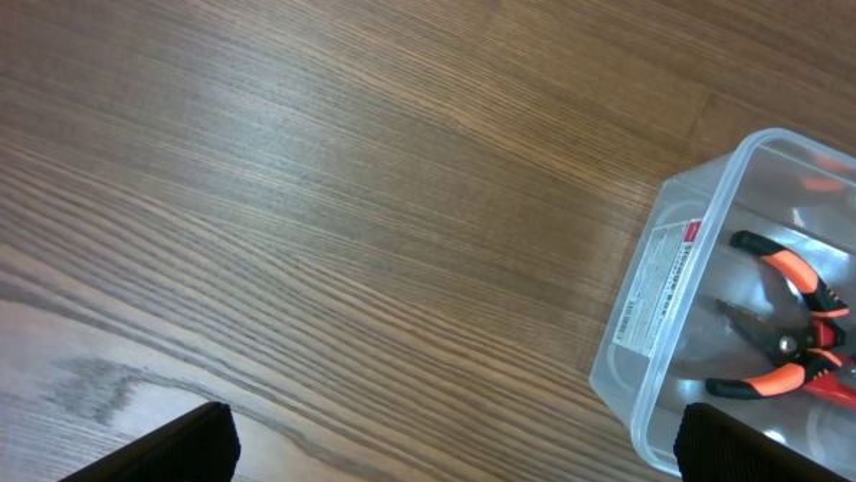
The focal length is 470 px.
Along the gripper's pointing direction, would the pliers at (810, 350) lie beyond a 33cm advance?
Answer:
no
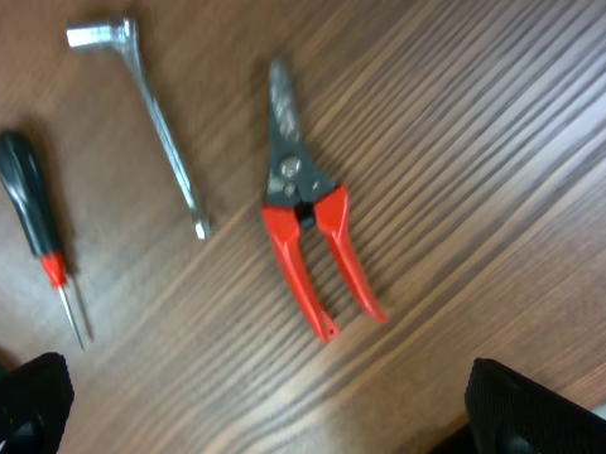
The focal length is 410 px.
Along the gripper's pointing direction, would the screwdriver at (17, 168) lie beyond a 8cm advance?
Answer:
yes
